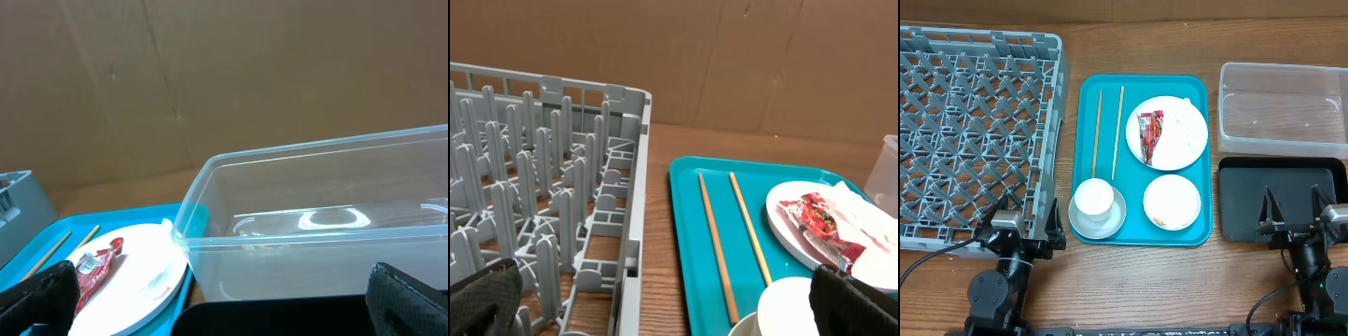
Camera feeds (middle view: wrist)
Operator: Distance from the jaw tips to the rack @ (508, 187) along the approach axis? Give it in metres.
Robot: 0.134 m
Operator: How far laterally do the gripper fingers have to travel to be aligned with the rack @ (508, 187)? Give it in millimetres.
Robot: 123 mm left
